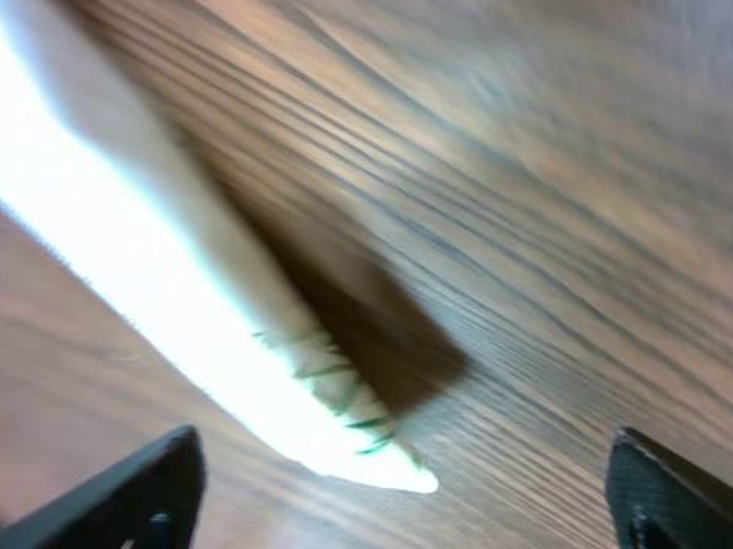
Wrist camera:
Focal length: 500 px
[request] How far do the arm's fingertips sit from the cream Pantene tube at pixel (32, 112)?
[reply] 13.9cm.
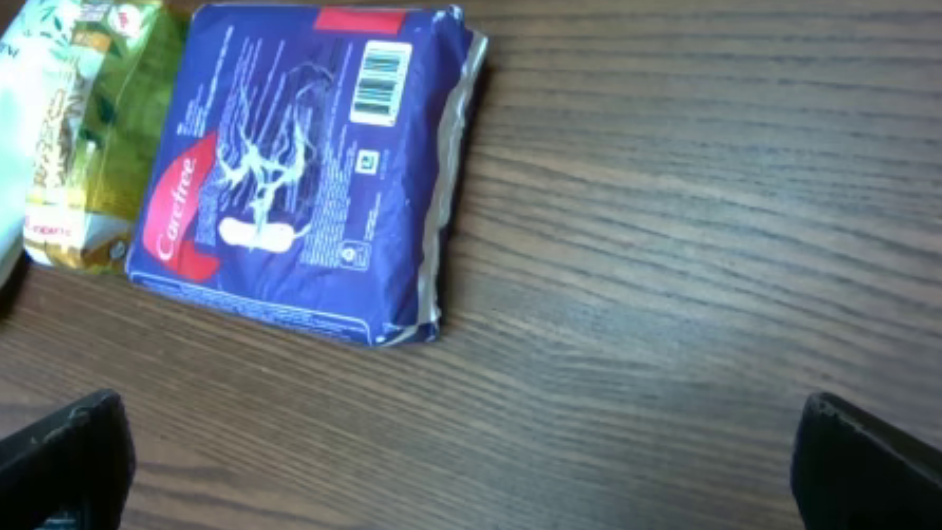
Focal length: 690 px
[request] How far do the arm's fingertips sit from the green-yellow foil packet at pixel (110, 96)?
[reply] 27.9cm.
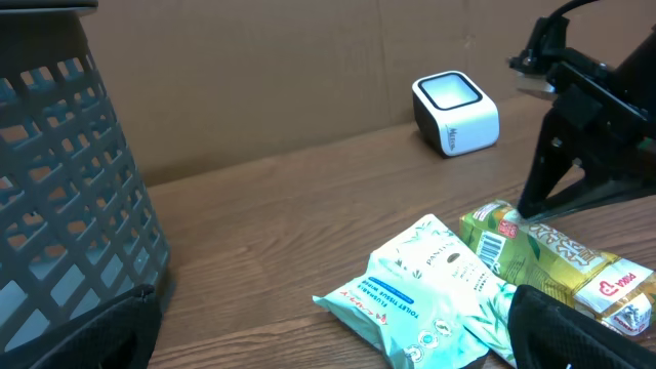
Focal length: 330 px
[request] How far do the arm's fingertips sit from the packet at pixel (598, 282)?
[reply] 21.3cm.
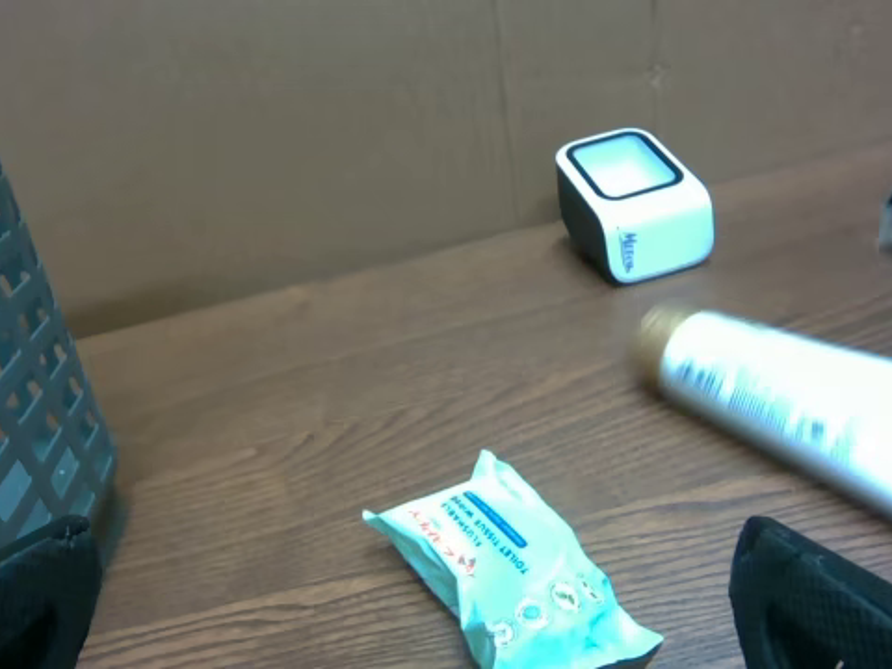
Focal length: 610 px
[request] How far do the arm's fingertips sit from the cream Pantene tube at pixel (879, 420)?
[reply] 26.5cm.
